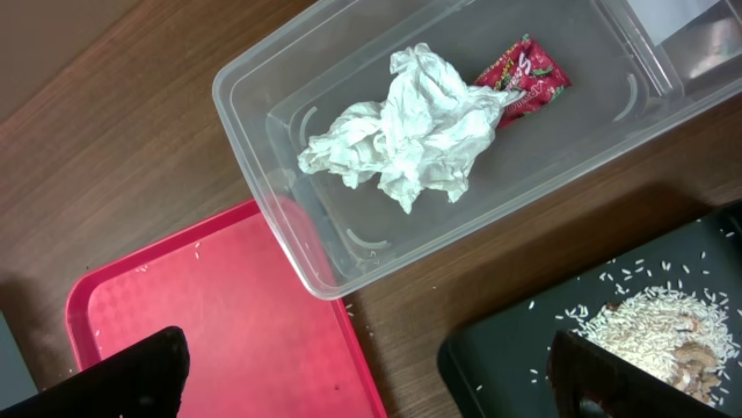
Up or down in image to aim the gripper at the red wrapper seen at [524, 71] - Up.
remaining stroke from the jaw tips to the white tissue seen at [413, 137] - 0.23 metres.
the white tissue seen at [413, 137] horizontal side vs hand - Right.
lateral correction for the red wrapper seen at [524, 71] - Right.
